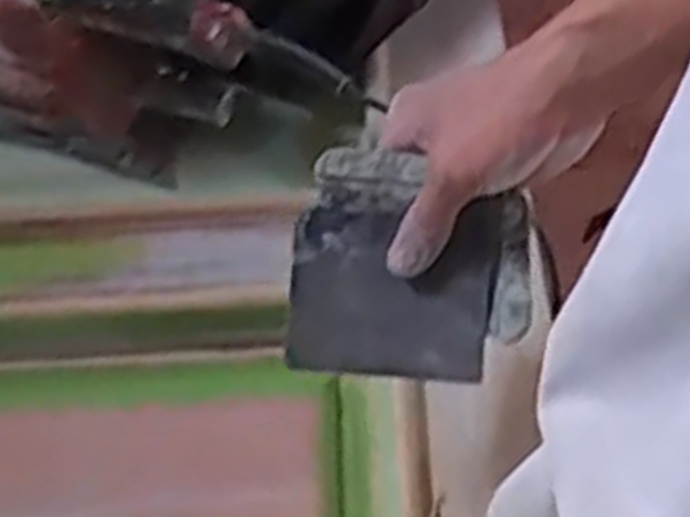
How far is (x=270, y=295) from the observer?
0.806m

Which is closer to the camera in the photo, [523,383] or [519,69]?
[519,69]

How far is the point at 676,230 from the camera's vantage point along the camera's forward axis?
0.378 metres

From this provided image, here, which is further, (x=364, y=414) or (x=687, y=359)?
(x=364, y=414)

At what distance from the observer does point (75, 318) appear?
31.55 inches

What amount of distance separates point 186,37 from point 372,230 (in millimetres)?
210

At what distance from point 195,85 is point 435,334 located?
0.303 metres

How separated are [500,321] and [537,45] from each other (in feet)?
0.487

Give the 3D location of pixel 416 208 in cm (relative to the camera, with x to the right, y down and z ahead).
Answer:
(3.7, -2.6, 61.8)

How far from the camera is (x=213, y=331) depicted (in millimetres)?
799

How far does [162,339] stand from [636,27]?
0.382m

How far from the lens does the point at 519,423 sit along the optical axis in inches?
28.63

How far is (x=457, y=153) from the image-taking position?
0.594 meters

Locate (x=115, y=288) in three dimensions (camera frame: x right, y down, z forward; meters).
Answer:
(-0.154, 0.019, 0.809)

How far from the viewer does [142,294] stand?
2.651 feet

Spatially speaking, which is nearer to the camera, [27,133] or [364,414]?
[364,414]

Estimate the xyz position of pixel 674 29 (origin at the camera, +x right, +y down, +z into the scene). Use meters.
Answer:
(0.161, -0.111, 0.575)

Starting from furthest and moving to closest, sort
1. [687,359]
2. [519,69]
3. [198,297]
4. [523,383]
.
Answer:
[198,297], [523,383], [519,69], [687,359]

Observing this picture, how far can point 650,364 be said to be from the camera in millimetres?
422

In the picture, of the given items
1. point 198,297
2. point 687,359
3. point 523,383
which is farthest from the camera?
point 198,297

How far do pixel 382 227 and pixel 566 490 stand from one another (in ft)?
0.723

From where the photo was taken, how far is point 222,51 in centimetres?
76.2

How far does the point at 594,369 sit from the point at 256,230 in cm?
40.2
